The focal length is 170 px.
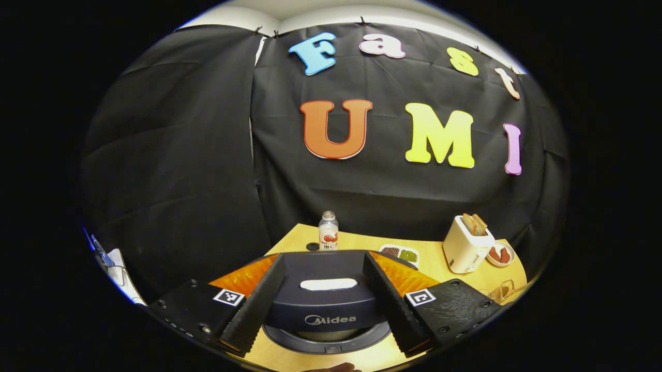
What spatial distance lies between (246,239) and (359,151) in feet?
2.476

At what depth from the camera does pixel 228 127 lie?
584 millimetres

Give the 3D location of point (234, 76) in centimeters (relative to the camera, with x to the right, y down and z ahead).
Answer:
(-46.0, -60.2, 50.6)

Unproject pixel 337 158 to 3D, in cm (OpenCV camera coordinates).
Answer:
(3.3, -14.0, 68.8)

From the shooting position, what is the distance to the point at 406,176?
643 millimetres

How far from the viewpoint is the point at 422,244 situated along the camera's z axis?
56.9cm

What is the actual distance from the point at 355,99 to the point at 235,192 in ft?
2.356

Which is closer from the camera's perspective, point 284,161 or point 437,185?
point 437,185

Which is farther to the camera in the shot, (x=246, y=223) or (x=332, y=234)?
(x=246, y=223)

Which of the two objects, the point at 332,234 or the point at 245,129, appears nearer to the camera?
the point at 332,234

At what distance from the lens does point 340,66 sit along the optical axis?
0.570 m

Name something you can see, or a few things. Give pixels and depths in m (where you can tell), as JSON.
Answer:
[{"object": "pale wood tabletop", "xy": [357, 243], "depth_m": 0.620}, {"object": "cream toaster", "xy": [466, 245]}]

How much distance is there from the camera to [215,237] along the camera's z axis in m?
0.607

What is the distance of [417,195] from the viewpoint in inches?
25.38

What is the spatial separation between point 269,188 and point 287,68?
0.742m

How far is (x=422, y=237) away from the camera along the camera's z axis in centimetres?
68.5

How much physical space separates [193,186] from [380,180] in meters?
0.795

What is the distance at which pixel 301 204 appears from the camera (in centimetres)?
79.9
